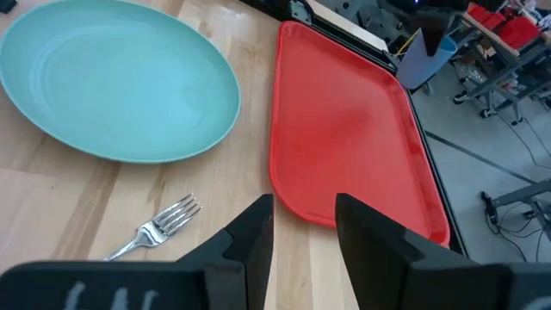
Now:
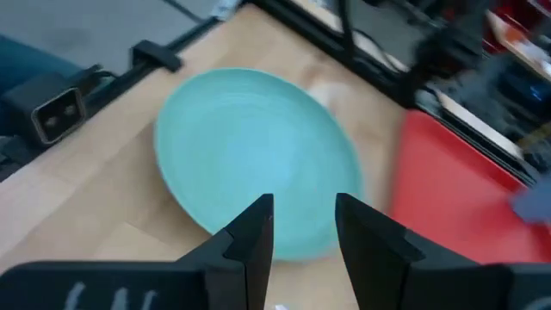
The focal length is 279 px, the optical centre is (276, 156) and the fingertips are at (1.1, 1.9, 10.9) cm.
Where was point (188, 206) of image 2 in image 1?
[66, 140]
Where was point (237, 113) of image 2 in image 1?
[101, 45]
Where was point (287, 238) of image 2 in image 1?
[179, 141]
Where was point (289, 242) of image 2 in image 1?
[183, 143]
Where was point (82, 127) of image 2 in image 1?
out of view
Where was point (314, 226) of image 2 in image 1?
[201, 125]
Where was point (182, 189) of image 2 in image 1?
[56, 125]
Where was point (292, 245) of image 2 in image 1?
[186, 146]
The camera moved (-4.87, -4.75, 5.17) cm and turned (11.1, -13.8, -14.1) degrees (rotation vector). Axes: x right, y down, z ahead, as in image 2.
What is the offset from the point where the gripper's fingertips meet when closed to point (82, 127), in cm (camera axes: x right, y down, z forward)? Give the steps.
In image 1: out of view, so can't triangulate
Depth: about 26.2 cm
Right of the camera: about -18.5 cm
Down from the camera: about -2.8 cm
Offset = (right, down, depth) - fingertips = (-18.5, -2.8, 26.2) - (1.1, 1.9, 10.9) = (-19.6, -4.7, 15.3) cm
Between the fingers? no
